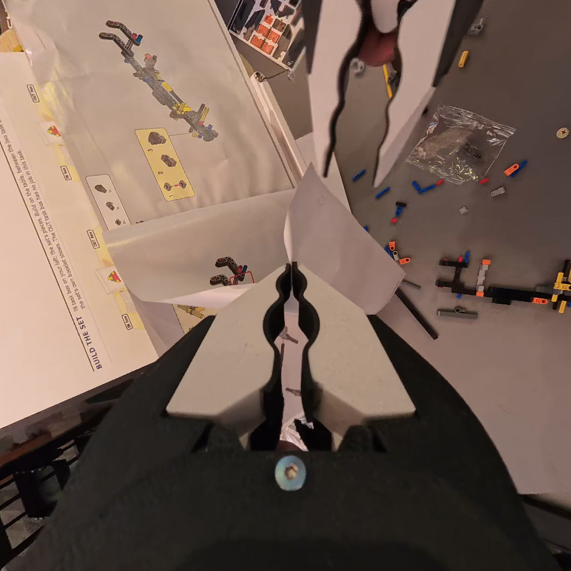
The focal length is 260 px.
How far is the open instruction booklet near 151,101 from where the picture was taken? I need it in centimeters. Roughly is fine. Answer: From the lens, the open instruction booklet near 151,101 is about 25 cm away.
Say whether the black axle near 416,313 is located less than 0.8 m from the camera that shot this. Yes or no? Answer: Yes.
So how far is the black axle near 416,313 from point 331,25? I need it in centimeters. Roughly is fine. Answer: The distance of the black axle near 416,313 from point 331,25 is about 38 cm.
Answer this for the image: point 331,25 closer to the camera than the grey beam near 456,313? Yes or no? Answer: Yes.
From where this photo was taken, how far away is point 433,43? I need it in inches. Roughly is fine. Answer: The camera sees point 433,43 at a depth of 6 in.
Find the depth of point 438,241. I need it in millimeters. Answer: The distance between the lens and point 438,241 is 404 mm.
